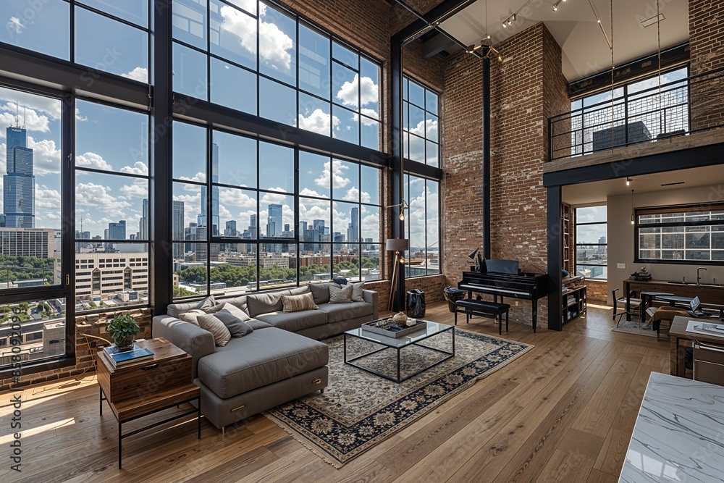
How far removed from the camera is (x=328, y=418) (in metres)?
2.85

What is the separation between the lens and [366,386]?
11.4 ft

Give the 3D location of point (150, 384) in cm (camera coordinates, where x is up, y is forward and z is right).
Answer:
(-112, 258, -166)

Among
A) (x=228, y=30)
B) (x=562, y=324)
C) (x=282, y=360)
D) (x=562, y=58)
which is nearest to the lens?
(x=282, y=360)

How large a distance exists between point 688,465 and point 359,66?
7.46 meters

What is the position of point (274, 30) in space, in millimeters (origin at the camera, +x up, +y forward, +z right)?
(3581, 5562, -1478)

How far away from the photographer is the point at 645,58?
717cm

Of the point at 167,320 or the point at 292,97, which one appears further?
the point at 292,97

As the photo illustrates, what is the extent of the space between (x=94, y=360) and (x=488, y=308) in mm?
5610

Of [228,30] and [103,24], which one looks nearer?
[103,24]

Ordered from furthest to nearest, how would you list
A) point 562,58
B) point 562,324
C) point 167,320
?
point 562,58 → point 562,324 → point 167,320

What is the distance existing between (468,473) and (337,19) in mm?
7220

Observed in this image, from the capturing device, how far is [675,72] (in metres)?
6.97

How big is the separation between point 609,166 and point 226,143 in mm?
6041

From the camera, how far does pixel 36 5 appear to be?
11.7 feet

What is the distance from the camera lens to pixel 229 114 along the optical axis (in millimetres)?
4887

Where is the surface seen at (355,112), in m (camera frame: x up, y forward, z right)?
(2.68, 6.82, -0.14)

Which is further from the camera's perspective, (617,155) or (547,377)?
(617,155)

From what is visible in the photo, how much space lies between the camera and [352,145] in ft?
21.6

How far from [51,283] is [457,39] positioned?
8274 millimetres

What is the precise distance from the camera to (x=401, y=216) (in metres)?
6.66

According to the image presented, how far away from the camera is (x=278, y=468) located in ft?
7.38

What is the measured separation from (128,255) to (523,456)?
471 cm
